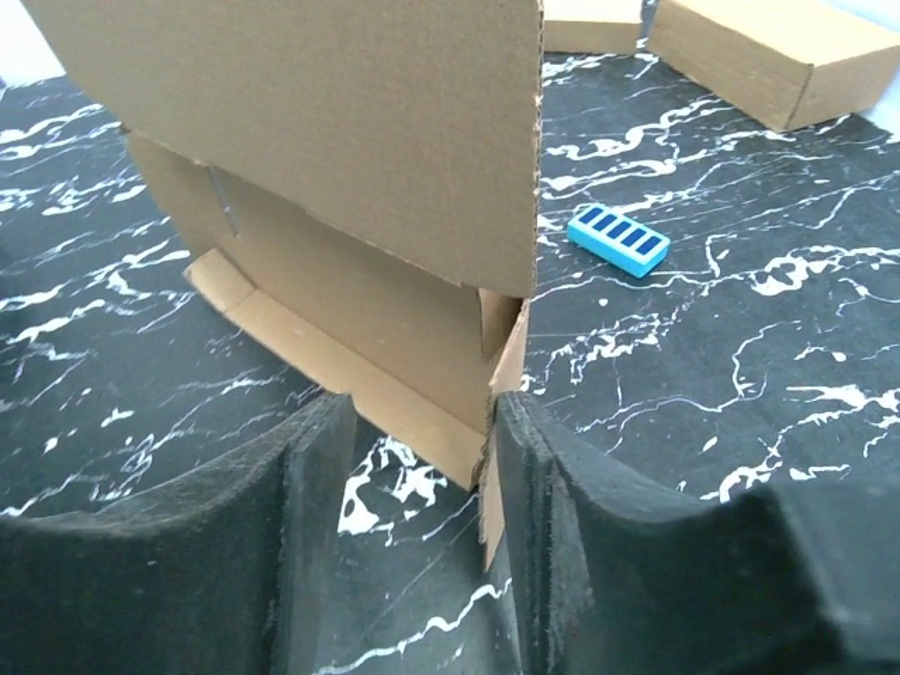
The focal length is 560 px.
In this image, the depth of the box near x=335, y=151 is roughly 15 centimeters.
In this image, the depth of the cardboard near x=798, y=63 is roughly 40 centimeters.
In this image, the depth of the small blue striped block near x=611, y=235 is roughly 34 centimeters.
